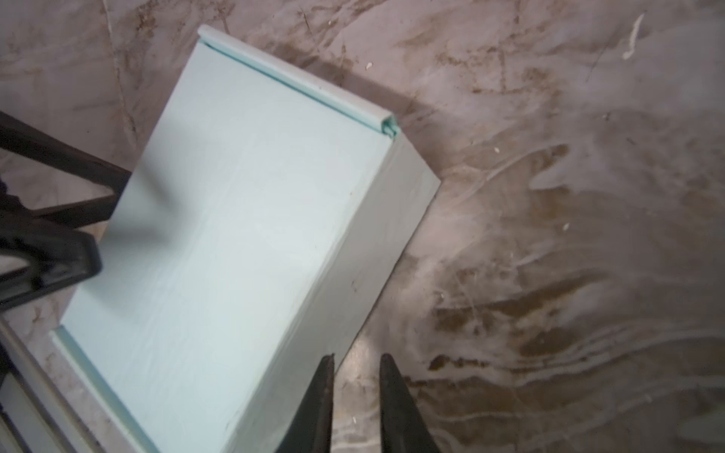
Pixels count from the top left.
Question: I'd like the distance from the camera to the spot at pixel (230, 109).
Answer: About 10.7cm

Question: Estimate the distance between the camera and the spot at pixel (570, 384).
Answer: About 9.8cm

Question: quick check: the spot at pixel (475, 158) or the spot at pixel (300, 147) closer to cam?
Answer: The spot at pixel (300, 147)

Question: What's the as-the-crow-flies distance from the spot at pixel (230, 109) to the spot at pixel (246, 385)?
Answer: About 10.1cm

